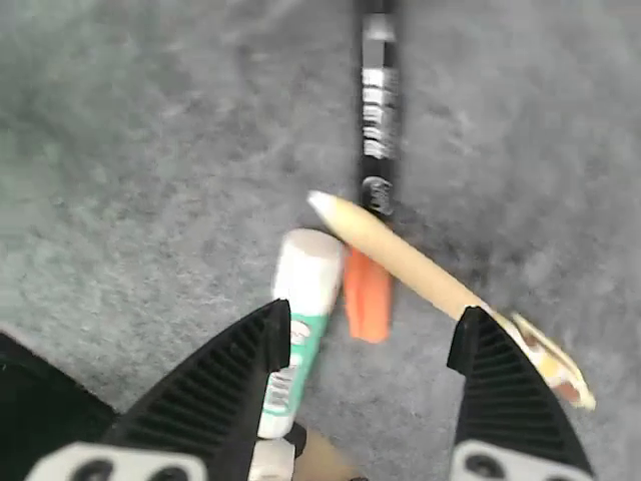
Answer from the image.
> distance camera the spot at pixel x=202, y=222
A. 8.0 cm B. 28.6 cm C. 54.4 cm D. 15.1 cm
D
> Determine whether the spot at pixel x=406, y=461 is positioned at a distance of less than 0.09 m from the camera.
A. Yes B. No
B
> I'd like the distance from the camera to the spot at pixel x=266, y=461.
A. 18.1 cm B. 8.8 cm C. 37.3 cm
A
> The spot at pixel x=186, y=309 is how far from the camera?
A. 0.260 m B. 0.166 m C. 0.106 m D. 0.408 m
B
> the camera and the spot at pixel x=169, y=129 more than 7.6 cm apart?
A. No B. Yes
B
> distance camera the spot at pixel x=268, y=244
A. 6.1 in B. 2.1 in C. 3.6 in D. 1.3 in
A
